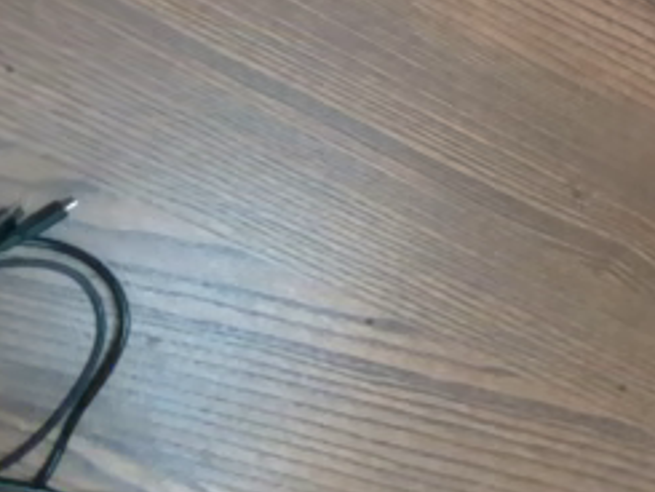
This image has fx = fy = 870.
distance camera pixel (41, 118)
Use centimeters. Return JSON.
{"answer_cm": 43.3}

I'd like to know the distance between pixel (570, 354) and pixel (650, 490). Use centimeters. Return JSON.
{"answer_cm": 10.4}

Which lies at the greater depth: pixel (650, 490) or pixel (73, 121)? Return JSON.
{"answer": "pixel (650, 490)"}

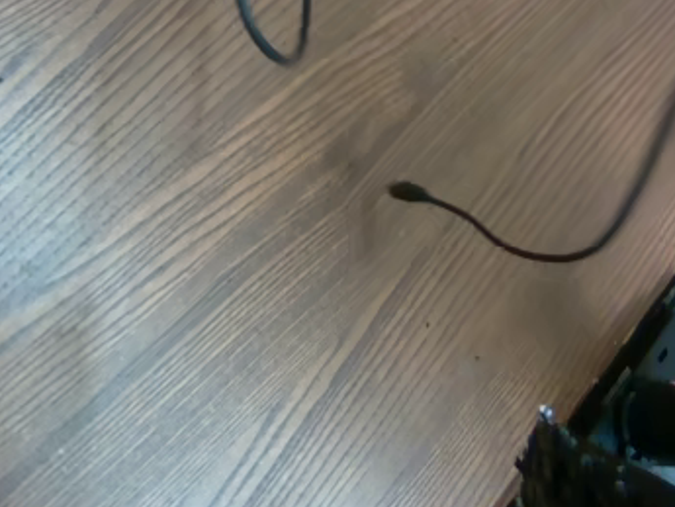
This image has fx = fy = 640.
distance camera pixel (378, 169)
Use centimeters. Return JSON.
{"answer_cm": 49.2}

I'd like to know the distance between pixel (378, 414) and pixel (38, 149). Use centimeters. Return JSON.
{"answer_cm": 30.2}

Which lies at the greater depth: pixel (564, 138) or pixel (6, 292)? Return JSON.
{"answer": "pixel (564, 138)"}

